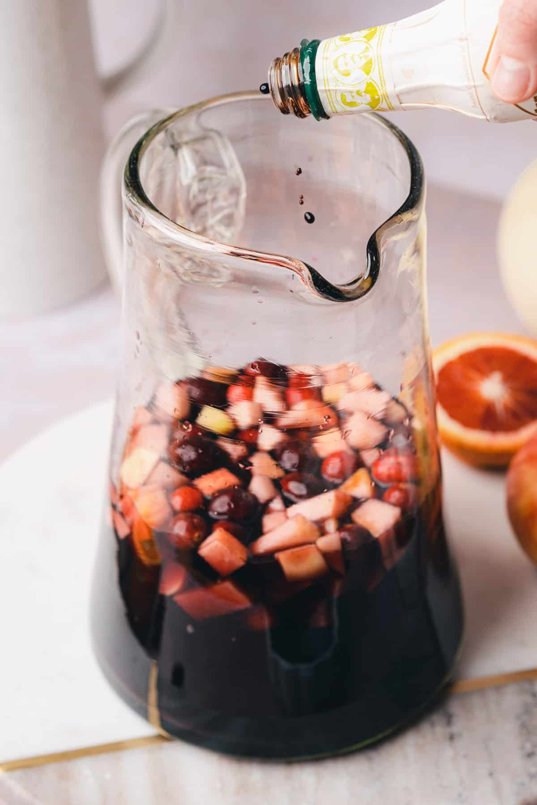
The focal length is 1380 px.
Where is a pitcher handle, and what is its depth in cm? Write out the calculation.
Pixel: (115, 189)
Opposite edges: (115, 289), (136, 115)
Size in the image = √((136 - 115)² + (289 - 115)²) = 175 px
True size ≈ 9.1 cm
Depth = focal length × true size / size in the image = 1380 × 9.1 / 175 = 71.8 cm
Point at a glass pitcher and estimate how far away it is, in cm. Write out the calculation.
Pixel: (275, 435)
Opposite edges: (261, 97), (285, 754)
Size in the image = √((285 - 261)² + (754 - 97)²) = 657 px
True size ≈ 26.3 cm
Depth = focal length × true size / size in the image = 1380 × 26.3 / 657 = 55.2 cm
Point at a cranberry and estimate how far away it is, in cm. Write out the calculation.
Pixel: (195, 453)
Opposite edges: (168, 446), (225, 461)
Size in the image = √((225 - 168)² + (461 - 446)²) = 59 px
True size ≈ 2.3 cm
Depth = focal length × true size / size in the image = 1380 × 2.3 / 59 = 53.8 cm
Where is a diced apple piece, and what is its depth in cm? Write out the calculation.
Pixel: (212, 600)
Opposite edges: (176, 603), (249, 598)
Size in the image = √((249 - 176)² + (603 - 598)²) = 73 px
True size ≈ 2.9 cm
Depth = focal length × true size / size in the image = 1380 × 2.9 / 73 = 54.8 cm
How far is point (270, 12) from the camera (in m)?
0.916
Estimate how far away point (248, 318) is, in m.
0.518
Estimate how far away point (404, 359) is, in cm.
54.9
